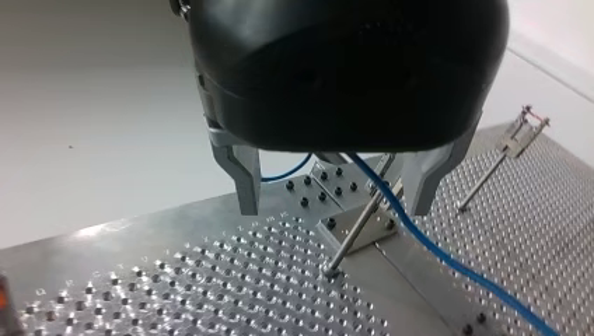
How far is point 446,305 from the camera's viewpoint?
0.460m

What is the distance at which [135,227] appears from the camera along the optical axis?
1.287 feet

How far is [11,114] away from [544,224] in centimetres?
159.5

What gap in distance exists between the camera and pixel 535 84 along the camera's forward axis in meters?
1.063

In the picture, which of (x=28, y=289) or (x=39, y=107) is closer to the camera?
(x=28, y=289)

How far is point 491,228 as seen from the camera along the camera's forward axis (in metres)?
0.610

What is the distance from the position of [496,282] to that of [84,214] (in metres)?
1.147

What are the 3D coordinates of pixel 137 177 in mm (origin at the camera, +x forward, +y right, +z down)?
(1445, -550, -2)

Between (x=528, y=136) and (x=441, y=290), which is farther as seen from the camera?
(x=528, y=136)

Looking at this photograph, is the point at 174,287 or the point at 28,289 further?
the point at 174,287

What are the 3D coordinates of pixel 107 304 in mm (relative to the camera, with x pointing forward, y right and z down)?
(328, -148, 97)

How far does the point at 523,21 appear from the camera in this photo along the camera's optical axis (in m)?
1.069

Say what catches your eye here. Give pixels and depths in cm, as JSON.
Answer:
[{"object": "post", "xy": [353, 234], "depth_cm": 40.0}]

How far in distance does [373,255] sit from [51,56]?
1805mm

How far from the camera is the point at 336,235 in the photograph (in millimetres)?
474

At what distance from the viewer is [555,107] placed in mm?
1023

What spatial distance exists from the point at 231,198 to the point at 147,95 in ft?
4.941

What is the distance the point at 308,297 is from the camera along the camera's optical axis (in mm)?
402
